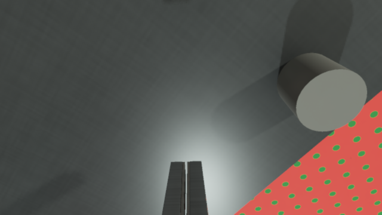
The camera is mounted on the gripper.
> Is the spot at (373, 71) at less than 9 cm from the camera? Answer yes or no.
no
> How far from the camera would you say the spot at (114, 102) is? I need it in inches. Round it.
The camera is 7 in from the spot at (114, 102).
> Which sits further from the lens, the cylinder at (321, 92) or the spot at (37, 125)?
The spot at (37, 125) is farther.
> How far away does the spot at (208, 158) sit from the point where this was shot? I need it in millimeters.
Somewhere near 211 mm.
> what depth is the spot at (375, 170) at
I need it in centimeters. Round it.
22 cm, roughly.
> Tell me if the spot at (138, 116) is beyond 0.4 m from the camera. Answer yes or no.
no
